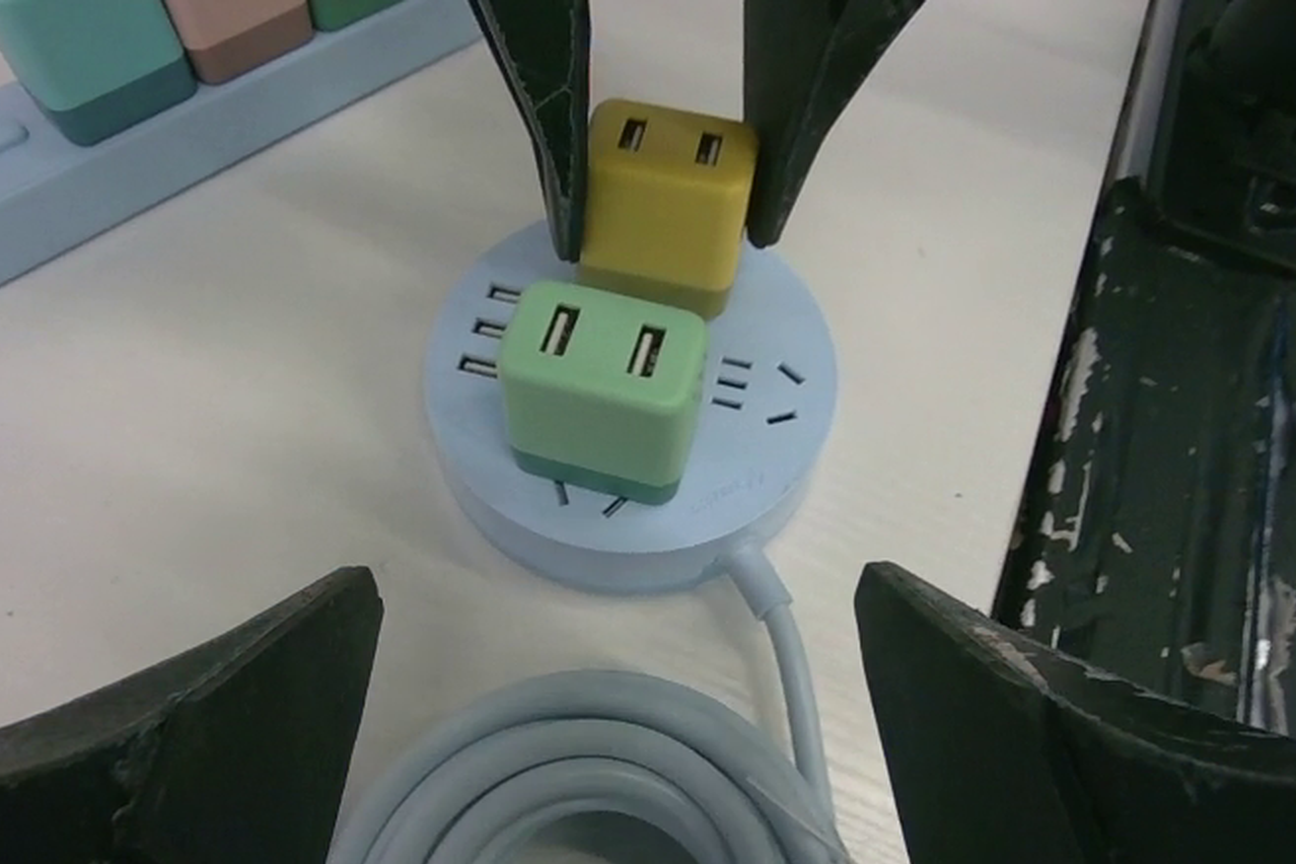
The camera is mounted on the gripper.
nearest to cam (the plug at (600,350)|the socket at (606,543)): plug
